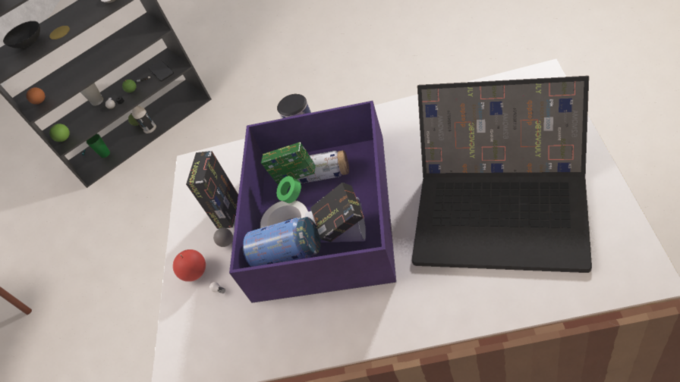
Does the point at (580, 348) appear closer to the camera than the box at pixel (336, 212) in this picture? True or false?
true

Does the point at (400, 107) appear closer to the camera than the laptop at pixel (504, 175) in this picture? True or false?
false

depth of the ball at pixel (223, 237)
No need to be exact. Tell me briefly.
It's roughly 1.3 m from the lens.

